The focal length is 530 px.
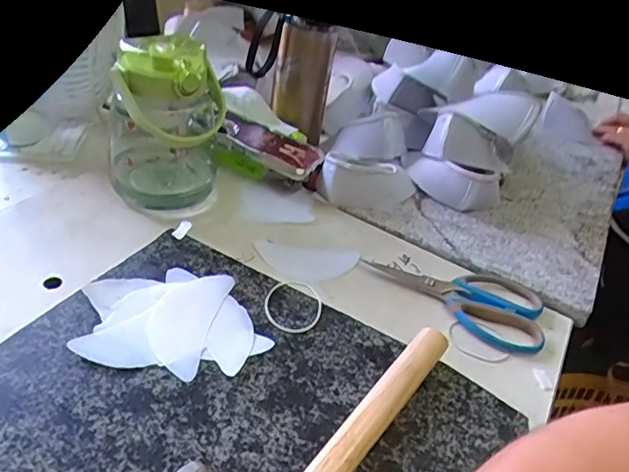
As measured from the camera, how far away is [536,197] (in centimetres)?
74.1

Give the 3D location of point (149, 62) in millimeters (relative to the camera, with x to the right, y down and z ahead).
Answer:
(-161, -168, 514)

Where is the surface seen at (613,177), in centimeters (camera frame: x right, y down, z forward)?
(46.7, -9.1, 82.7)

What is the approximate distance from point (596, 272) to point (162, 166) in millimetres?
507

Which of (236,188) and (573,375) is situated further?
(573,375)

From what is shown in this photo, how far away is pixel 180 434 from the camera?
1.184 feet

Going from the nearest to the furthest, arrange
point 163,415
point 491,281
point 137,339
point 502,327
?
point 163,415 < point 137,339 < point 502,327 < point 491,281

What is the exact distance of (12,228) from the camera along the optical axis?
20.78 inches

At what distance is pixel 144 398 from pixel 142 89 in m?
0.299

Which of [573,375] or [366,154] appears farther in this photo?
[573,375]

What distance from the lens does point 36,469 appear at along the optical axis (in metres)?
0.328

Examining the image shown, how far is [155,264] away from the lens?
49.3cm

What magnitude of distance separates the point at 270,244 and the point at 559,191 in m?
0.451

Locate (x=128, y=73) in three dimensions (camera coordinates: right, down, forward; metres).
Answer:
(-0.181, -0.158, 0.515)

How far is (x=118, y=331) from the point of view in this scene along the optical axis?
0.415 meters

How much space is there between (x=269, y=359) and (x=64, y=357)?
15.3 cm

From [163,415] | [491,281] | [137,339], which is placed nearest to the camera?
[163,415]

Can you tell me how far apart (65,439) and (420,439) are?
24.4 cm

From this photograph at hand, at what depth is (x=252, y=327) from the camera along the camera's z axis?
1.460ft

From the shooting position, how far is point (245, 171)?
2.216 ft

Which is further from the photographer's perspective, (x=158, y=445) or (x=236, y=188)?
(x=236, y=188)

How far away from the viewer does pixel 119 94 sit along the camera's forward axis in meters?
0.528

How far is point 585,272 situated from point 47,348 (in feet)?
1.780
